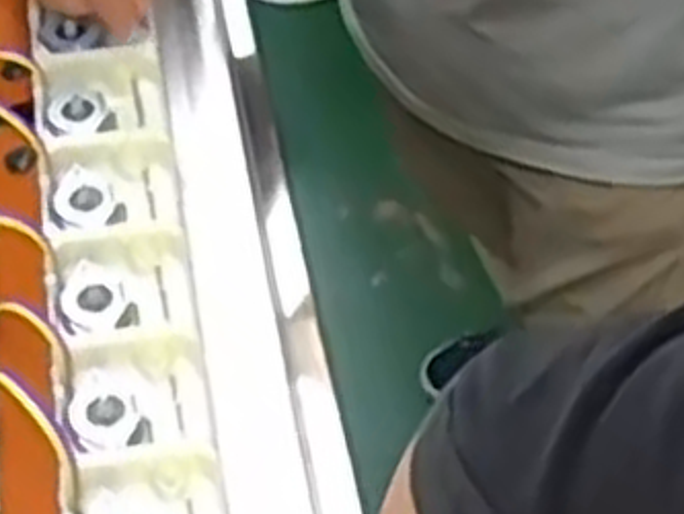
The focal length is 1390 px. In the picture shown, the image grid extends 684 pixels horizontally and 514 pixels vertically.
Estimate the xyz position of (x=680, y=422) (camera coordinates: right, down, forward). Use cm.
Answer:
(6.5, 3.2, 26.4)

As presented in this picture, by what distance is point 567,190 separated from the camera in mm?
907

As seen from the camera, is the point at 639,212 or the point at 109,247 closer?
the point at 109,247

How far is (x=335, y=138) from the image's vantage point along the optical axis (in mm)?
1742

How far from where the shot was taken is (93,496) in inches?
18.51

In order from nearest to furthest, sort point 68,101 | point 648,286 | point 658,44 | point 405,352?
1. point 68,101
2. point 658,44
3. point 648,286
4. point 405,352

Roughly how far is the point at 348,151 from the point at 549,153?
0.857m

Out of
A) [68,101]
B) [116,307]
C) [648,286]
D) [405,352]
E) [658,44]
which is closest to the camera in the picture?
[116,307]

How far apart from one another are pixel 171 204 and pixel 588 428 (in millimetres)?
311

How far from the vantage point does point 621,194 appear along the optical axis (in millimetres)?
892

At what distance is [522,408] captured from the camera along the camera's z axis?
0.292 m

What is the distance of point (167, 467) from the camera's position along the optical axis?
47.9 cm

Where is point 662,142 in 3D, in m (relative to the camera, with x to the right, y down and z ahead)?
(0.202, -0.072, 0.872)

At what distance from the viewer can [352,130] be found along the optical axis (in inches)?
68.46

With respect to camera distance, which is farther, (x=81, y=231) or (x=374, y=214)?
(x=374, y=214)

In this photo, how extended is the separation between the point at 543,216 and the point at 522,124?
0.321ft

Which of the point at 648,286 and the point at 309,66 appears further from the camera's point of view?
the point at 309,66

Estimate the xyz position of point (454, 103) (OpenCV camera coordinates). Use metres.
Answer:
(0.074, -0.100, 0.902)

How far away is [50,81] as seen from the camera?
59.0 centimetres

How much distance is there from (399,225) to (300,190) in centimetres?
13.8

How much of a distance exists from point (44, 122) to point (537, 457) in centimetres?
35.0

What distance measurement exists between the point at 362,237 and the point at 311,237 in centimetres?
7.8

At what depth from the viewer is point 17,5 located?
61.1cm
